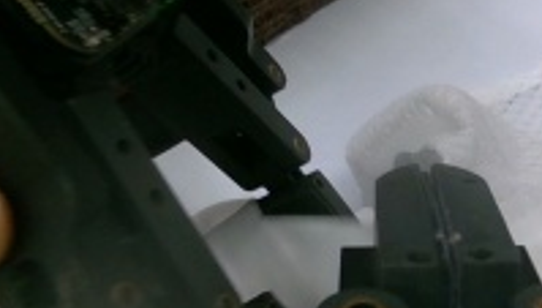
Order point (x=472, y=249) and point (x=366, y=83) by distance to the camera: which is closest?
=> point (x=472, y=249)
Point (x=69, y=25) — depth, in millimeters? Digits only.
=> 83
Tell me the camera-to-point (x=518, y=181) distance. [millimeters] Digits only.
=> 233
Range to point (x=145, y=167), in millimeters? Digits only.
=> 89
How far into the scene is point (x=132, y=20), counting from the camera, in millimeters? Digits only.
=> 92
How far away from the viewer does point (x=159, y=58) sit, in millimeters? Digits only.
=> 118
